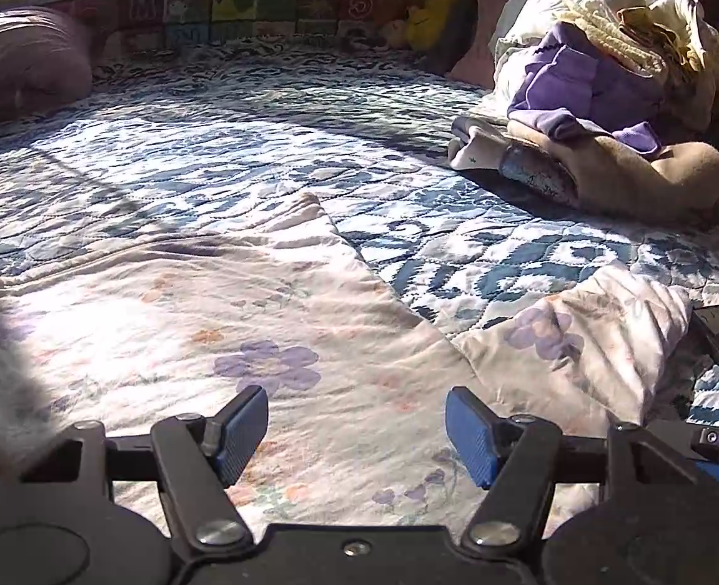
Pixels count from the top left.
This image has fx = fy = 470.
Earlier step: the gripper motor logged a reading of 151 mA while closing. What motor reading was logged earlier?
The logged motor reading was 151 mA.
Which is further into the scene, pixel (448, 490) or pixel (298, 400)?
pixel (298, 400)
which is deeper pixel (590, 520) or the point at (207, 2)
point at (207, 2)
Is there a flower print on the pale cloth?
Yes, the pale cloth has flowers printed on it.
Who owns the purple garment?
Can't tell from the photo.
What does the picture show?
A two-jawed gripper is over a pale floral cloth on a blue and white patterned quilted cover, with a pile of clothes and fabric behind it in bright sunlight.
